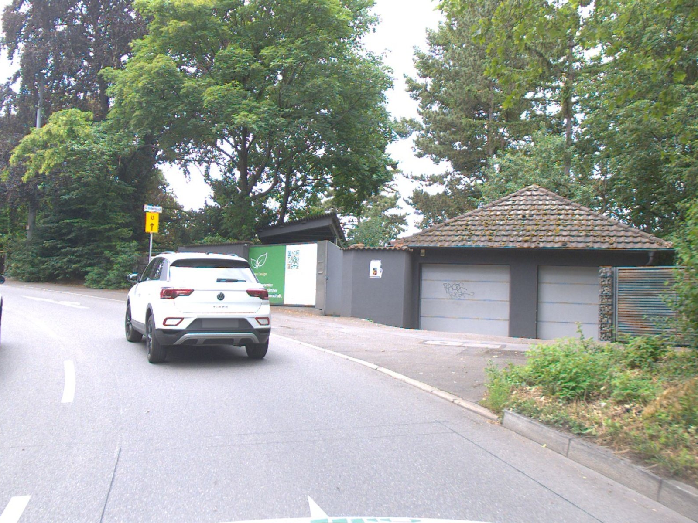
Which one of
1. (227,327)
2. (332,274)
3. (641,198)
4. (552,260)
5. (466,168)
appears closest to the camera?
(227,327)

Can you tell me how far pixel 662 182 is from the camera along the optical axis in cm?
2421

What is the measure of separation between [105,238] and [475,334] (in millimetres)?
19274

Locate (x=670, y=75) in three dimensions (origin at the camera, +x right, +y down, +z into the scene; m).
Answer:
(5.12, -2.83, 11.35)

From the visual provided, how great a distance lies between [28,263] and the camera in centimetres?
3183

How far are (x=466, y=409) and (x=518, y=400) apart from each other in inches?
24.2

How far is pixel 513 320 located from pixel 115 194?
1938 cm

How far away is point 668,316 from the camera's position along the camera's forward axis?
7932 mm

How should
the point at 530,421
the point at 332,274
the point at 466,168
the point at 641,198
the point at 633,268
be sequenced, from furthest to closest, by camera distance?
1. the point at 466,168
2. the point at 641,198
3. the point at 332,274
4. the point at 633,268
5. the point at 530,421

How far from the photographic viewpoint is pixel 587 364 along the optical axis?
24.4 feet

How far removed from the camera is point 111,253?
29.7 m

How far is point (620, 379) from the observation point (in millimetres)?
7349

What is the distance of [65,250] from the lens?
30190 millimetres

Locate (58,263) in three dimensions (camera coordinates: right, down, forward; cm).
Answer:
(-1293, 10, 3100)

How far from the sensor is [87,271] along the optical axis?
3020cm

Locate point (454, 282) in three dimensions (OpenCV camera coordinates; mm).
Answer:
(2999, 568, 20193)

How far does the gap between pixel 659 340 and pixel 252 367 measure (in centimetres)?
529

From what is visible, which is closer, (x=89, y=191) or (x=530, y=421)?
(x=530, y=421)

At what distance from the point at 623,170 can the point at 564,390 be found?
17.7 metres

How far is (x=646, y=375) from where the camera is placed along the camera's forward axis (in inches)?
294

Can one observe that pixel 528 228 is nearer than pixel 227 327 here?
No

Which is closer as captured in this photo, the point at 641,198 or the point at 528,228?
the point at 528,228

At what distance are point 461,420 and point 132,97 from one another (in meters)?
17.8
